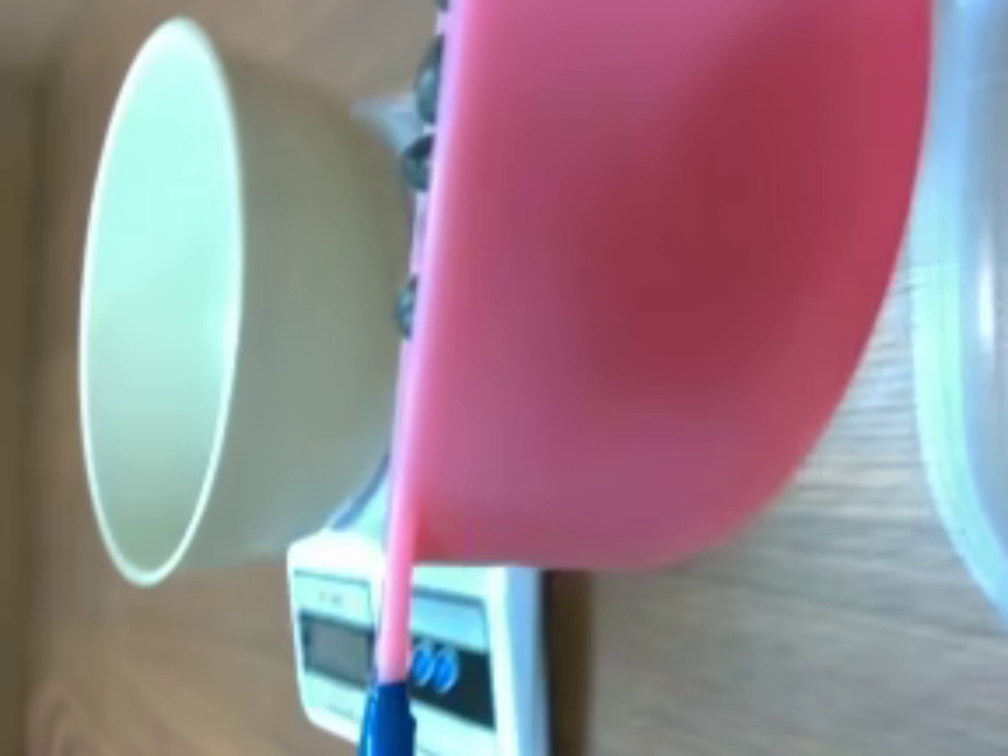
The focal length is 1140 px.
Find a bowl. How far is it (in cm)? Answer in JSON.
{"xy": [253, 211], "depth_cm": 27.7}
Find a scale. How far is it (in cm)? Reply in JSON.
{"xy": [481, 656], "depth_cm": 32.7}
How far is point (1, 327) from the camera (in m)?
1.063
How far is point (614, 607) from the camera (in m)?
0.308
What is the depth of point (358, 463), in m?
0.325
